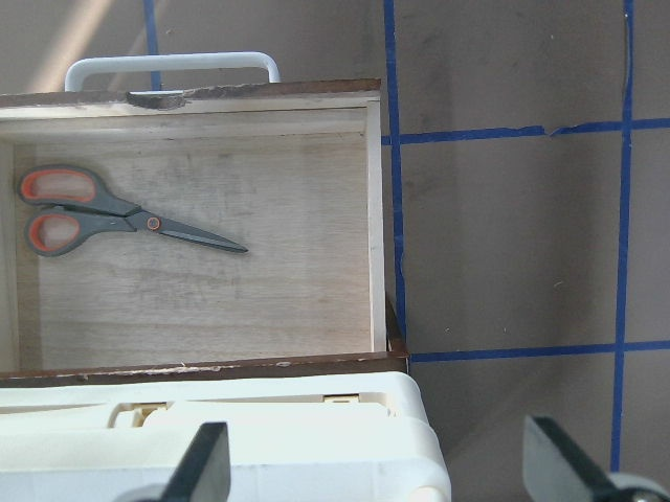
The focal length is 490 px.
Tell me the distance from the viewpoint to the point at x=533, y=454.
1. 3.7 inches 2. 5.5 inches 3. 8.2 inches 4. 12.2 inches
2.
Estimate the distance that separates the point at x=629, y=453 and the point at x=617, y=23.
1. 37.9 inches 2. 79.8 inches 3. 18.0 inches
3.
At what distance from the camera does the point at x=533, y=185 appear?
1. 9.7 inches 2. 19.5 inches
2.
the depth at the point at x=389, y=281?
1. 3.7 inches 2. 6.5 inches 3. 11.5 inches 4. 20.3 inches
4.
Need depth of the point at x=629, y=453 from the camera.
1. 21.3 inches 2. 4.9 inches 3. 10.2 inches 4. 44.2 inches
1.
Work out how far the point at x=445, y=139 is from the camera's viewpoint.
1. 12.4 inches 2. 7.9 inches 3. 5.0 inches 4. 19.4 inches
4.
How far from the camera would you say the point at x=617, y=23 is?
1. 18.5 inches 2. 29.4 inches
1.
